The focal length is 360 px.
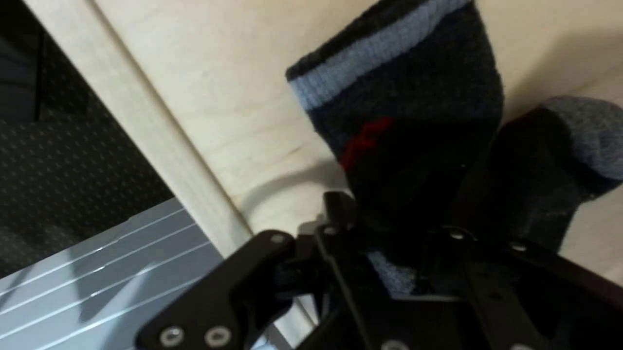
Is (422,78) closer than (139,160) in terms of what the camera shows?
Yes

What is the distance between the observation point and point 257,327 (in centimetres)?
11.0

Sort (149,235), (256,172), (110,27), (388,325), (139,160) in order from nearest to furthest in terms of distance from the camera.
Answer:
1. (388,325)
2. (110,27)
3. (256,172)
4. (149,235)
5. (139,160)

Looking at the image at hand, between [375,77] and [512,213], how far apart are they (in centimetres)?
7.9

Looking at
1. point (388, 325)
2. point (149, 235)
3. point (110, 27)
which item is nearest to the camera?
point (388, 325)

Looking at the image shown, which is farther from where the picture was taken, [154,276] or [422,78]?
[154,276]

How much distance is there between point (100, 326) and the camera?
496mm

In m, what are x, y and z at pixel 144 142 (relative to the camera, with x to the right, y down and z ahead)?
(-0.071, -0.014, 0.152)

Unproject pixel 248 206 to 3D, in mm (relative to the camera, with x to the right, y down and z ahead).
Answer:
(-31, 15, 176)

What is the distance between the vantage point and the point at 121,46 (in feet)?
0.446

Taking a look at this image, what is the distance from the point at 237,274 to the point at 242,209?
79 millimetres

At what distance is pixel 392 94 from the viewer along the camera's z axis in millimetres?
140

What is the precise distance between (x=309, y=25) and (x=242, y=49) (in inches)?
1.13

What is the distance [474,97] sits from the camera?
0.142m

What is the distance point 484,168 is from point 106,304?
1.877 ft

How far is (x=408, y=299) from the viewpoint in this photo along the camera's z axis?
97 mm

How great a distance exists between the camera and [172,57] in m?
0.141

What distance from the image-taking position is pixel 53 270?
0.717m

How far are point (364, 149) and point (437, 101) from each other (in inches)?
1.34

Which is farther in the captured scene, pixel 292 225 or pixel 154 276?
pixel 154 276

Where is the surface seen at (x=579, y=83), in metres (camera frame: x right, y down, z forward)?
(0.137, -0.048, 0.183)

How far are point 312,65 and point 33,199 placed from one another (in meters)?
1.041

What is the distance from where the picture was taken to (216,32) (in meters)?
0.140
